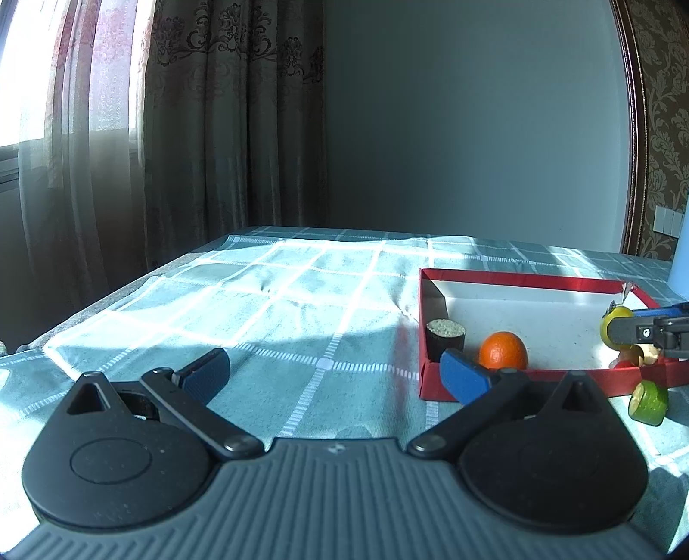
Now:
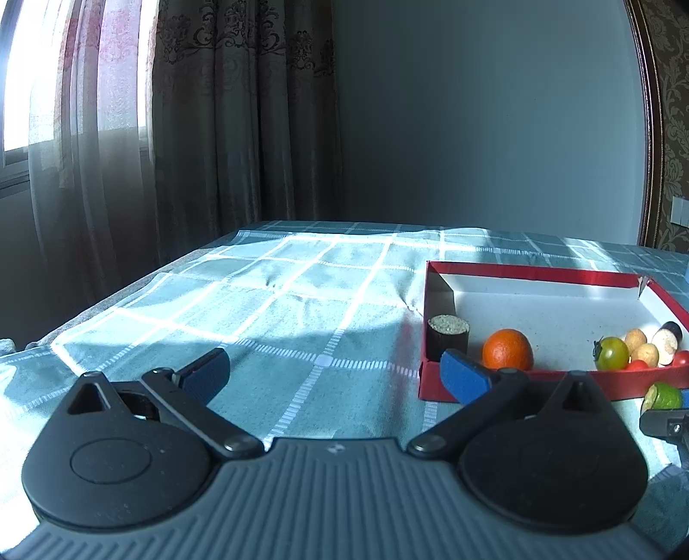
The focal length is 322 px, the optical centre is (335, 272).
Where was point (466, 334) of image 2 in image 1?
[462, 337]
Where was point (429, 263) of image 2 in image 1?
[422, 270]
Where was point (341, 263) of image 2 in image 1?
[333, 269]
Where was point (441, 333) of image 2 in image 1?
[439, 336]
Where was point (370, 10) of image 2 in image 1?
[361, 18]
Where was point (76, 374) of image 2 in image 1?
[73, 377]
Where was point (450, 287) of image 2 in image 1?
[442, 293]
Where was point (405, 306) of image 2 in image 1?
[399, 312]
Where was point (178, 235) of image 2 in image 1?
[165, 239]
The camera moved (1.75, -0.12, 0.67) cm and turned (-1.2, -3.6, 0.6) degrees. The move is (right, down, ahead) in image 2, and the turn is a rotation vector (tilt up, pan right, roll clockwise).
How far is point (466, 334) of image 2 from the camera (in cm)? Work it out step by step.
Same point in image 1: (462, 337)
Lens distortion: too large to triangulate
Depth by eye ≈ 22.3 cm
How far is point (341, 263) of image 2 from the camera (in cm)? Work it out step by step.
Same point in image 1: (333, 269)
Lens distortion: small
Corrected for the turn = (333, 269) rotated by (1.2, 3.6, -0.6) degrees = (353, 262)
Shift in x = 353 − 341 = 12 px
Pixels from centre = 353 − 335 = 18 px
Depth = (focal length × move right − pixels from centre × move ahead) / shift = (322 × 1.75 − 18 × 0.67) / 12 = (563.5 − 12.06) / 12 = 551.44 / 12 = 46.0 cm
